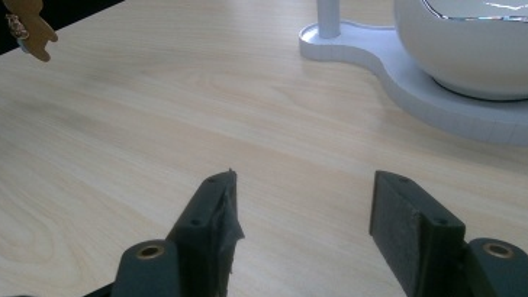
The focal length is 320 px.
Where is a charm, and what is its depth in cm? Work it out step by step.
Pixel: (31, 29)
Edge pixels: (13, 36), (45, 22)
Apparent size = √((45 − 13)² + (36 − 22)²) = 35 px
Physical size ≈ 2.9 cm
Depth = focal length × physical size ÷ apparent size = 320 × 2.9 ÷ 35 = 26.5 cm
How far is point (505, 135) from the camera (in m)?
0.18
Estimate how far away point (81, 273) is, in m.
0.17
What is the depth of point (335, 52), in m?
0.28
